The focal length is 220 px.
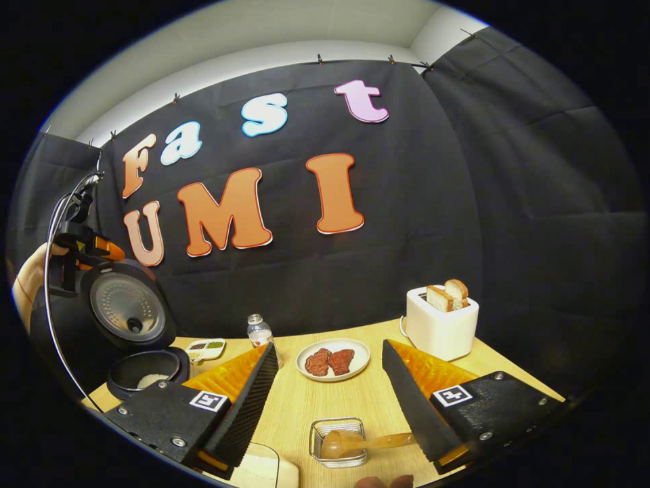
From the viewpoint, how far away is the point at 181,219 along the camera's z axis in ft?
2.31

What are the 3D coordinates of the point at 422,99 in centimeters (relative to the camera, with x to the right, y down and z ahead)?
(42.9, -72.5, 68.0)

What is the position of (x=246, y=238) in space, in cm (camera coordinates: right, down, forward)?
(-26.9, -2.3, 71.2)

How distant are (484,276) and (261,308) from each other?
901 millimetres

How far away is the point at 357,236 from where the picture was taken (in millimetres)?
728

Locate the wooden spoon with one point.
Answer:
(363, 442)

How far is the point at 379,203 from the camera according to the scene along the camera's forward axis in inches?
28.31

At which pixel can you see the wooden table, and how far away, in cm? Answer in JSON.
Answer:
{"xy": [357, 390], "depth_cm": 36.4}

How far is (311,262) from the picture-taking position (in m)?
0.73

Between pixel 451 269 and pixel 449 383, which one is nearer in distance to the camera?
pixel 449 383

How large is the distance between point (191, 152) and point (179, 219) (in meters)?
0.32

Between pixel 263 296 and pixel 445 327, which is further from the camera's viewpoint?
pixel 263 296

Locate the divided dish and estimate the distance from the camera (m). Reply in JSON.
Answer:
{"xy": [207, 348], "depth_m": 0.605}

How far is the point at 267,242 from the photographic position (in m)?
0.72

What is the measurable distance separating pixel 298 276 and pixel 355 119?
0.70 meters

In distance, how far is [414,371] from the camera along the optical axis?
0.09 m

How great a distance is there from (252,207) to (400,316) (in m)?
0.71

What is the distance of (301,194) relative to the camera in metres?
0.71

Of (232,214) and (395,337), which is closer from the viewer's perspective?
(395,337)

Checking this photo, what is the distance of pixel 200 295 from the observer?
74.0cm
